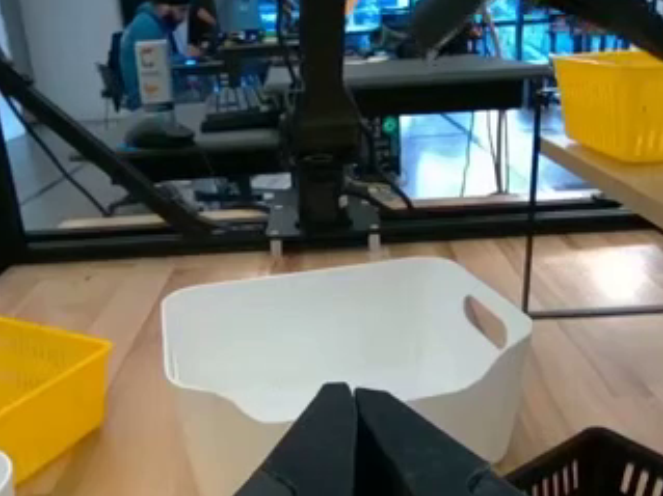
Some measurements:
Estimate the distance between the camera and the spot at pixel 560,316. about 58.2 cm
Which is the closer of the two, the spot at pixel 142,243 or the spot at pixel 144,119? the spot at pixel 142,243
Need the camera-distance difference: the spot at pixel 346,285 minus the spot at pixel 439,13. about 17.3 cm
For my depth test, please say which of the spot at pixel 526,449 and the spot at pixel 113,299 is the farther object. the spot at pixel 113,299
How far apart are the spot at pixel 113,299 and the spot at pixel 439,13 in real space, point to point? about 46.6 cm
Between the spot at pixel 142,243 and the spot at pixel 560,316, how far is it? about 45.8 cm
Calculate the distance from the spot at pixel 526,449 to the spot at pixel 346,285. about 16.0 cm
